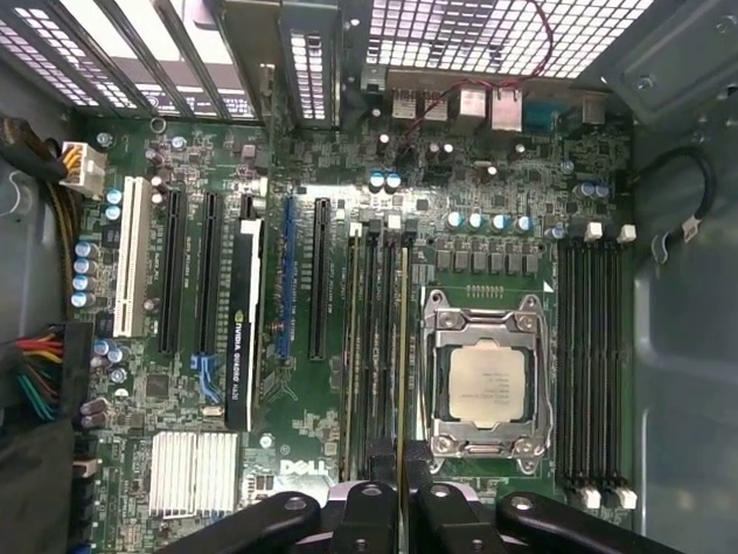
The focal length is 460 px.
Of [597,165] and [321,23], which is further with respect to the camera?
[597,165]

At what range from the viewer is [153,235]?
0.846 feet

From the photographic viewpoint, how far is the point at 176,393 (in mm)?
253

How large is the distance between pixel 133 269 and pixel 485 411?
0.20 m

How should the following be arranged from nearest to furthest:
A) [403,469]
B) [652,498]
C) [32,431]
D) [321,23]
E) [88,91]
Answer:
[403,469], [321,23], [32,431], [88,91], [652,498]

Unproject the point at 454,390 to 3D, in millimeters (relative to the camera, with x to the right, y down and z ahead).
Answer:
(48, 63, 257)

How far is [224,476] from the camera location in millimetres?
243

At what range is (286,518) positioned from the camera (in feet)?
0.32

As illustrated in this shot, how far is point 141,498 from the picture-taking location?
0.813ft

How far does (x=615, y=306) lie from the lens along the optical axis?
271 mm

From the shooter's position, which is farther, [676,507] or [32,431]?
[676,507]

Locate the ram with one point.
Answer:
(401,382)

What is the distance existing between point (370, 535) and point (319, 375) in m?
0.17

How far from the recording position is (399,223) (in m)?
0.27

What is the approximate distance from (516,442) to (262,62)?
0.23 metres

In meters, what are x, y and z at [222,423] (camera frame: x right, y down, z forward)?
(-0.081, 0.081, 0.253)

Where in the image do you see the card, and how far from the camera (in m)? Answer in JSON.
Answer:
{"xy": [243, 324], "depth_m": 0.191}

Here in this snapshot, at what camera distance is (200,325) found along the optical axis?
25.4 centimetres

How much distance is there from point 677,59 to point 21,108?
0.974ft
